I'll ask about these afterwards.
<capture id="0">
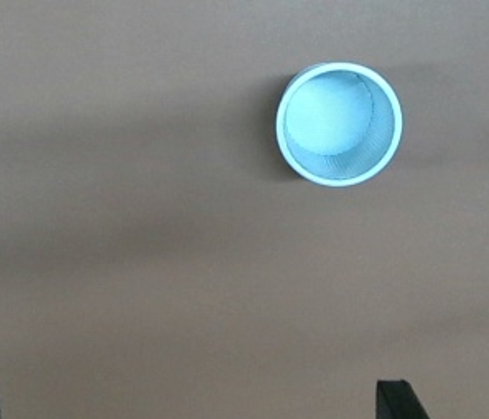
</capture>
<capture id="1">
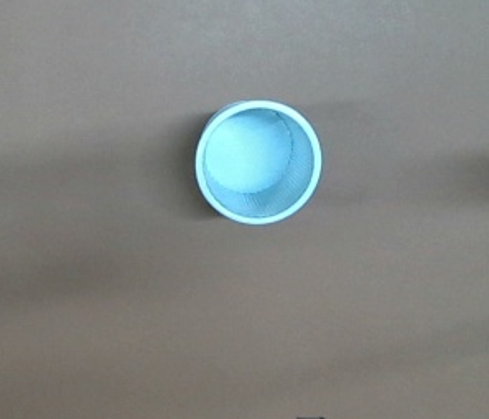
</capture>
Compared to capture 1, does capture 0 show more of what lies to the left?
yes
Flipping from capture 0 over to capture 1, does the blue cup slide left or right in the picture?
left
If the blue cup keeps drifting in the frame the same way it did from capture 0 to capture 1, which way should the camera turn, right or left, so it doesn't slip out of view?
left
